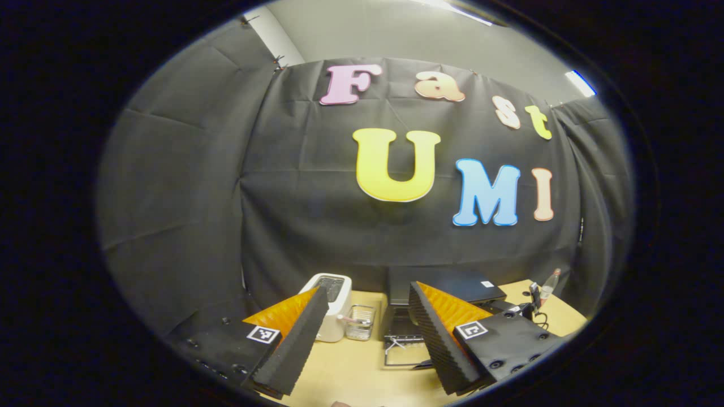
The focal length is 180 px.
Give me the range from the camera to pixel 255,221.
The camera is 69.7 cm from pixel 255,221.
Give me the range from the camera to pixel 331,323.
The camera is 35.9 cm from pixel 331,323.
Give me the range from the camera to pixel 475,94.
The camera is 61.5 cm from pixel 475,94.
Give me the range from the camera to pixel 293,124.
The camera is 70.1 cm from pixel 293,124.
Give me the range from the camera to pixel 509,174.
The camera is 62.2 cm from pixel 509,174.
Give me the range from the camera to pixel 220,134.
The camera is 48.9 cm from pixel 220,134.
